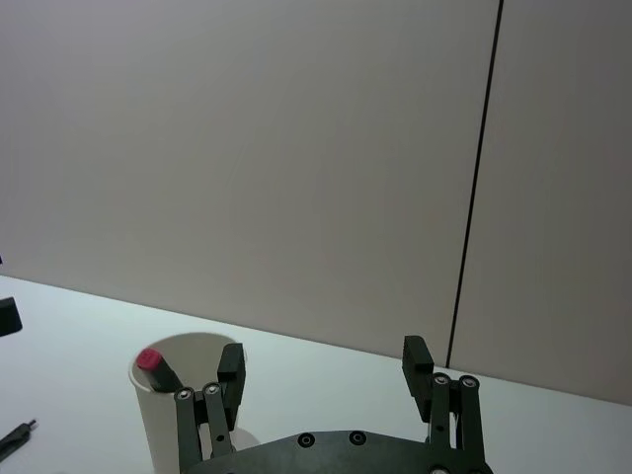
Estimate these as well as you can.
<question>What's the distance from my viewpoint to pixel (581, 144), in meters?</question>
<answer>Roughly 0.377 m from the viewpoint.</answer>
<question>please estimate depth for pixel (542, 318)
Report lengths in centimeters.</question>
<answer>Somewhere near 44.1 cm.</answer>
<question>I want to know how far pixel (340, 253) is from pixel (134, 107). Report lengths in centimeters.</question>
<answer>My estimate is 35.0 cm.</answer>
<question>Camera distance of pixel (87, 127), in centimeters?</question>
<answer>57.2 cm or so.</answer>
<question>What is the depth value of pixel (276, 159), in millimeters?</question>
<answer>Pixel (276, 159) sits about 496 mm away.</answer>
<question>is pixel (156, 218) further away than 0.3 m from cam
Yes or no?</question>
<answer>yes</answer>
